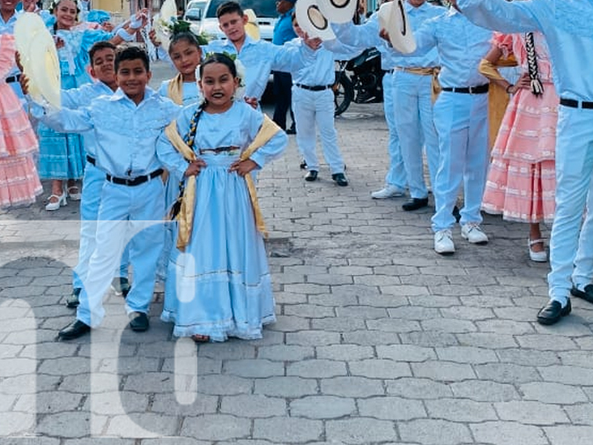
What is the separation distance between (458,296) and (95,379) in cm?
230

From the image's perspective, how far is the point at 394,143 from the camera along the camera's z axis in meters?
8.75

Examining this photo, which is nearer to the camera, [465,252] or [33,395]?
[33,395]

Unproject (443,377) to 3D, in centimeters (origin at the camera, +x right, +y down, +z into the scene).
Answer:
(64, 68, 439)

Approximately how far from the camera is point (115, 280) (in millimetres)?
6057

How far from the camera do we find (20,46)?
17.8ft

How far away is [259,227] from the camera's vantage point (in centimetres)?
510

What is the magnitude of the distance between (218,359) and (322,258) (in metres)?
2.08

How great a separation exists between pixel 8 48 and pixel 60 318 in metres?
2.91

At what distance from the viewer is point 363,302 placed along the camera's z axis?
557 centimetres

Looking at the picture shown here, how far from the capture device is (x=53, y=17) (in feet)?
30.9

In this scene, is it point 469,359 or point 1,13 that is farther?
point 1,13

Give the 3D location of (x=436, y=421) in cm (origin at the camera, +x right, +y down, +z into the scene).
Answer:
(54, 77, 392)

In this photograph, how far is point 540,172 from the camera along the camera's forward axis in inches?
256

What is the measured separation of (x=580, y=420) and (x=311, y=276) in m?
2.47

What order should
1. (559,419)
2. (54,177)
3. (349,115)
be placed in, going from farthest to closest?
(349,115)
(54,177)
(559,419)

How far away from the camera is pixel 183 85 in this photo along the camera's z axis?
5732 millimetres

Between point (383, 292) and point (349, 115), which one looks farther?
point (349, 115)

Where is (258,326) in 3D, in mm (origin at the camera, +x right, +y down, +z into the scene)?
(-195, 524, 4968)

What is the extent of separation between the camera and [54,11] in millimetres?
9062

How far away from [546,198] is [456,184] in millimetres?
758

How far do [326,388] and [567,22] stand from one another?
7.86ft

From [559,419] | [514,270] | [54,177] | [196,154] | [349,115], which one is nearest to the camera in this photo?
[559,419]
